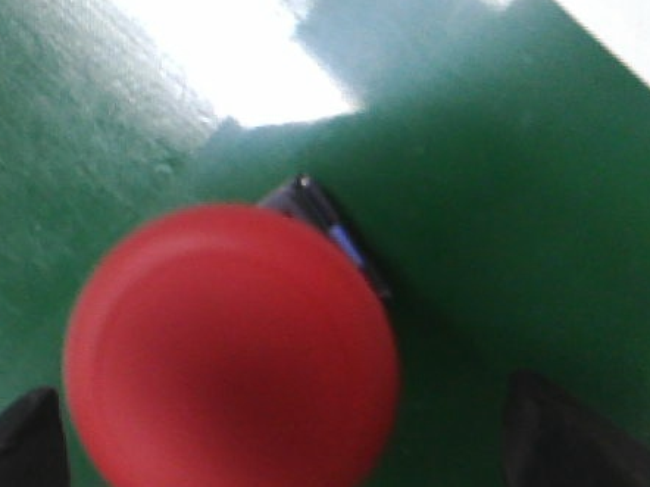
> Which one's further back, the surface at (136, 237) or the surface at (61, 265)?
The surface at (61, 265).
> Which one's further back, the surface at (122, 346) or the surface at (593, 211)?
The surface at (593, 211).
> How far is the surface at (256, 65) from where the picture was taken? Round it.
About 0.15 m.
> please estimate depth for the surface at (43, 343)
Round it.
About 0.15 m.
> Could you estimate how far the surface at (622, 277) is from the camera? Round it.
About 0.15 m.
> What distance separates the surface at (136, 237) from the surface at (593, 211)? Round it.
About 0.09 m.
